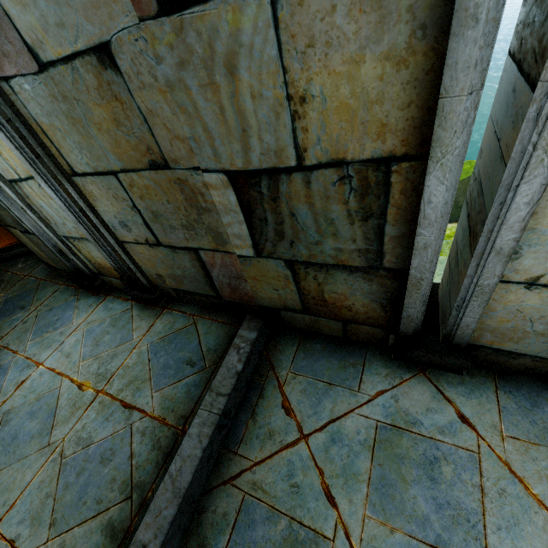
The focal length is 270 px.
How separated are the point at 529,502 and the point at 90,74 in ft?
10.2

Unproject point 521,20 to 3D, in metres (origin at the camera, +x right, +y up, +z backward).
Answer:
(0.97, 0.99, -1.07)

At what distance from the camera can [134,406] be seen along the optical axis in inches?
88.4

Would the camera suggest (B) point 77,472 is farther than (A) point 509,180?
Yes

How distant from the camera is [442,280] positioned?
2.13 m

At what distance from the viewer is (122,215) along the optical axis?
2.19 m

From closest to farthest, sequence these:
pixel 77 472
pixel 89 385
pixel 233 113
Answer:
1. pixel 233 113
2. pixel 77 472
3. pixel 89 385

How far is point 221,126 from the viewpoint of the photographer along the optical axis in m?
1.32

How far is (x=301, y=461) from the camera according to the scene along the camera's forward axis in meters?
1.73

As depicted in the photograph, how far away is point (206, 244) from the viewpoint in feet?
6.72

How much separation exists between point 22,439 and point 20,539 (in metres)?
0.74

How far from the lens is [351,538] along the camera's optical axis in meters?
1.44

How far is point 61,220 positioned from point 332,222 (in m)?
2.65

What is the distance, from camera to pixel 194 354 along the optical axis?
2.47 meters

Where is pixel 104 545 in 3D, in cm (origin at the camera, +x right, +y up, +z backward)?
(-102, -163, -165)

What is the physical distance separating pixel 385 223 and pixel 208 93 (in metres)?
1.03

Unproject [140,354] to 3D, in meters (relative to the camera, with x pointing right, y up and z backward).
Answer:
(-1.27, -0.76, -2.61)

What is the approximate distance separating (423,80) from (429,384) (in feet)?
5.86

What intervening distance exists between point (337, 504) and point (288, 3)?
2.31 meters

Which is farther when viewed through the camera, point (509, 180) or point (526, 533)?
point (526, 533)

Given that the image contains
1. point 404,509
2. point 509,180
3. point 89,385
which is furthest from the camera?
point 89,385

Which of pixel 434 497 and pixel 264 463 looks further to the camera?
pixel 264 463

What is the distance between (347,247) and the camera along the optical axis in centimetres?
157
